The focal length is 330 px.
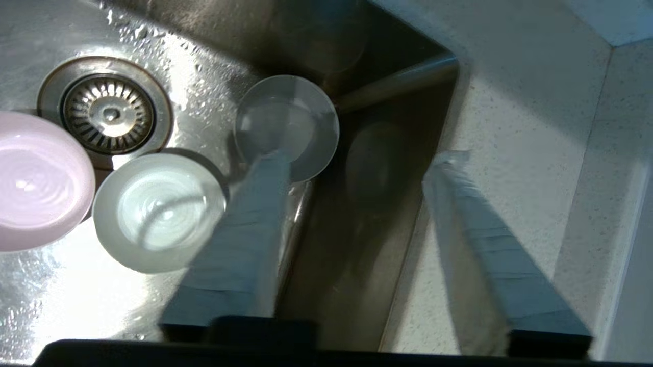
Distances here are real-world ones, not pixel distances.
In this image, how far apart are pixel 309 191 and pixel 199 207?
0.14 m

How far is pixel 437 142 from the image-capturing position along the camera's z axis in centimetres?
26.0

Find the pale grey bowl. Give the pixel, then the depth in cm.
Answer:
[289, 123], 41.4 cm

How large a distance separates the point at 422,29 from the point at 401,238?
0.17m

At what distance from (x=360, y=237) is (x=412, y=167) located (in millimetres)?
83

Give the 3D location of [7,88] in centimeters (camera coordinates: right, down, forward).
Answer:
(-30.3, -9.0, 30.7)

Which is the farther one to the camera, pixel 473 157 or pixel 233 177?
pixel 233 177

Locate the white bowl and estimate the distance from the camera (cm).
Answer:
(157, 211), 36.3 cm

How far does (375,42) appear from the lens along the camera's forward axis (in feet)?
0.95

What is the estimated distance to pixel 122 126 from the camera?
0.35m

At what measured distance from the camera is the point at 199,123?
38.1 centimetres

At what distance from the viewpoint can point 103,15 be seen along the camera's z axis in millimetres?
336

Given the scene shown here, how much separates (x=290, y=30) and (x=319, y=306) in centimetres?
27.2

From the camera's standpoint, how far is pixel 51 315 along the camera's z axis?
330mm

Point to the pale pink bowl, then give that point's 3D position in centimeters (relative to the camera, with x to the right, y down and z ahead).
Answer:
(40, 181), at (-28.5, -0.3, 32.1)

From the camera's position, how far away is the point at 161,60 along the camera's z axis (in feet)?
1.19

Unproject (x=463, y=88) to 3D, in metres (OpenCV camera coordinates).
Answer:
(0.112, -0.080, 0.270)

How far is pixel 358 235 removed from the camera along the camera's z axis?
0.31m
